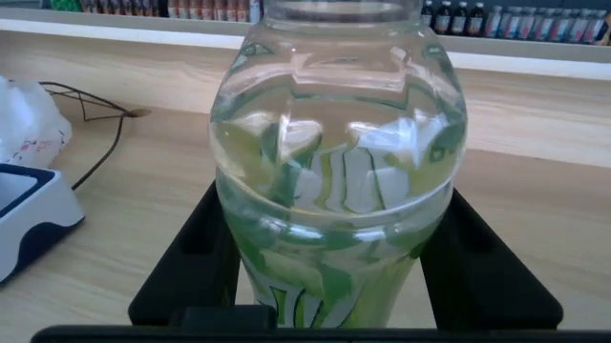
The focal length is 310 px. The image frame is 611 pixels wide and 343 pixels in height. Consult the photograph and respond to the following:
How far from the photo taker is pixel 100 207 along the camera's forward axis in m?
0.394

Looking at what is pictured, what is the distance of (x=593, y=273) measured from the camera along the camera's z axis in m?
0.318

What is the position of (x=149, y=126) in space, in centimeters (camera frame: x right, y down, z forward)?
(-29.9, -8.5, 59.6)

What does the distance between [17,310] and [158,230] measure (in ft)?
0.435

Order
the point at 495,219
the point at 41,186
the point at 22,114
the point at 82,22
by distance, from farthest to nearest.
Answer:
the point at 82,22 > the point at 22,114 > the point at 495,219 > the point at 41,186

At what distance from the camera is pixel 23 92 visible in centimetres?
46.1

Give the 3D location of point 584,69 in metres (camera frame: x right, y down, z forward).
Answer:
(0.325, -0.119, 0.365)

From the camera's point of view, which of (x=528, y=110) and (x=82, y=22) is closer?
(x=528, y=110)

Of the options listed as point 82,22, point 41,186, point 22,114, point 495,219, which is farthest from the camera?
point 82,22

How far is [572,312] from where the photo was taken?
283mm

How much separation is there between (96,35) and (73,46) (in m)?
0.189

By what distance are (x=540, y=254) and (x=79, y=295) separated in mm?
468

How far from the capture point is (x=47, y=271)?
0.311 meters

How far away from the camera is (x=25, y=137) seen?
432mm

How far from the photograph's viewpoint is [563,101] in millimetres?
450

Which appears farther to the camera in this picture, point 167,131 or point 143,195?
point 167,131

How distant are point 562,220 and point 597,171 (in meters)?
0.164

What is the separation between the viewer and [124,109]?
0.645m

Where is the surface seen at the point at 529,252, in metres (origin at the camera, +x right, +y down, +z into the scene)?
(0.244, 0.090, 0.341)

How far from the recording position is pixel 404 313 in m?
0.276

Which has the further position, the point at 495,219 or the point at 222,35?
the point at 222,35

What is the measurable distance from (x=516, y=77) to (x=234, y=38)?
0.415m

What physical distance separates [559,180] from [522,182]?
0.192 feet
